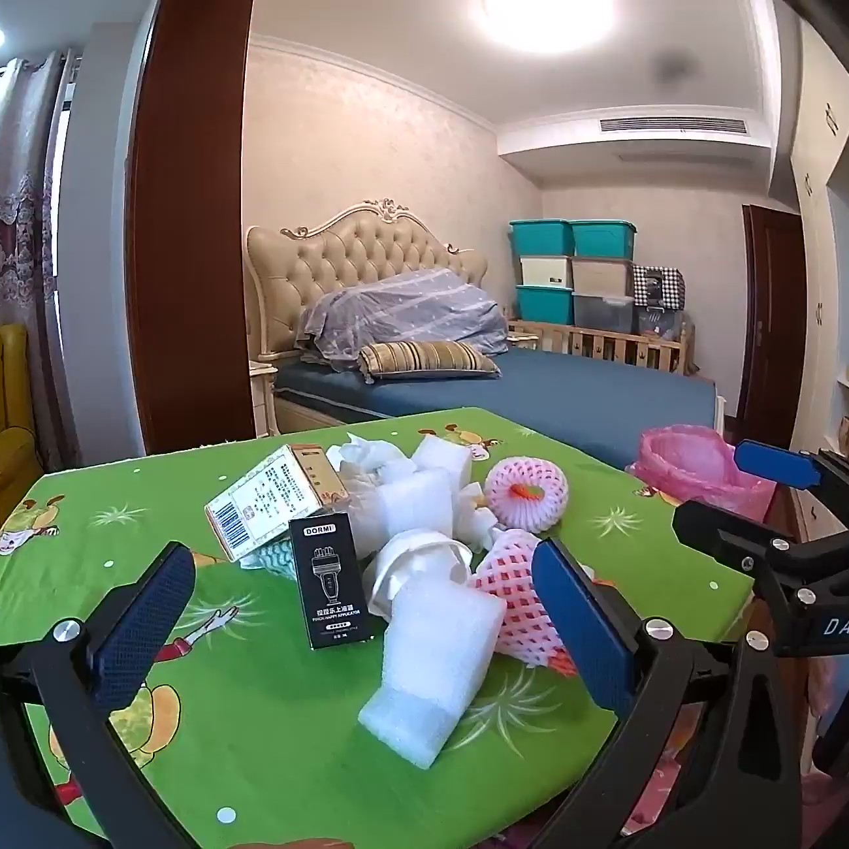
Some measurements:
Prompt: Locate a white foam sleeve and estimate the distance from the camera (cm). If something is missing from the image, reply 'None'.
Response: [434, 660], 17.8cm

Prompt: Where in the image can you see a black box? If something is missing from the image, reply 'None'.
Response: [326, 582]

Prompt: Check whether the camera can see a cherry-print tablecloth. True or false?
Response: false

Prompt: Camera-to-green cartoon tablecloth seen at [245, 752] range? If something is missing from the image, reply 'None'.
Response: 16.5cm

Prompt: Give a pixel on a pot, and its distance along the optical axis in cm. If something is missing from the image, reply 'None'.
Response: None

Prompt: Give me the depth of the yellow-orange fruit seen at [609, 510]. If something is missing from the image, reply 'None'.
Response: None

